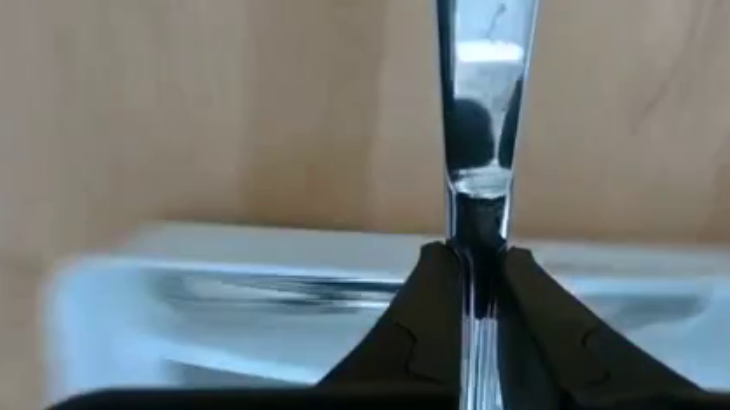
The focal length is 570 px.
Say the depth of pixel (304, 337). (Unit: millimeters) Leave out the unit.

239

what depth is pixel (25, 398) at
(Unit: millimeters) Leave out the unit.

268

In three-dimensional space, how far apart are pixel (503, 285) and pixel (25, 398)? (Unit: millimeters) Leave out the unit.

259

Determine whether pixel (332, 112) is positioned at a distance of less than 300 mm from the camera. Answer yes or no.

yes

Check which of pixel (620, 327) and pixel (711, 79) is farther from the camera.

pixel (620, 327)

Need the farther of pixel (503, 285) and pixel (592, 53) from the camera.

pixel (592, 53)

Roughly how far is pixel (592, 53) from pixel (332, 112) in the actual scene? (Unit: millimeters) Leave out the unit.

97

